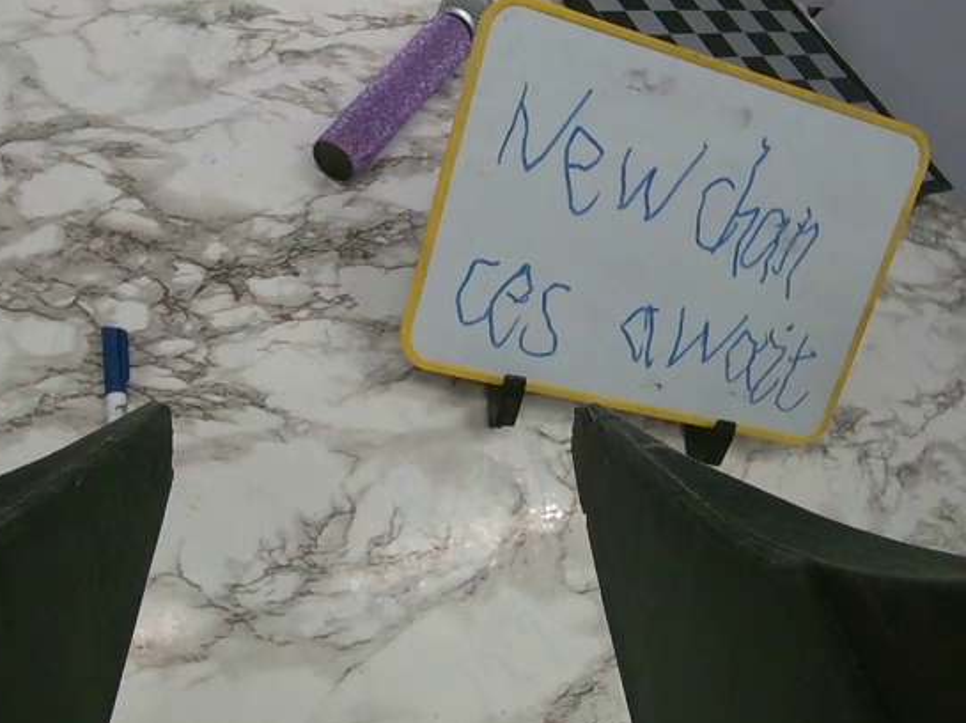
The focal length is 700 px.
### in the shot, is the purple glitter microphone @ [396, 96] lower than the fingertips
No

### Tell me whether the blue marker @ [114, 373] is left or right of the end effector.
Left

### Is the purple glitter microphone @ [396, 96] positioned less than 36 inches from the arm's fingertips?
Yes

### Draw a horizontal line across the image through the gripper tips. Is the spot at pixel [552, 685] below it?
Yes

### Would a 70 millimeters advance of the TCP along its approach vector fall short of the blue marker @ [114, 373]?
Yes

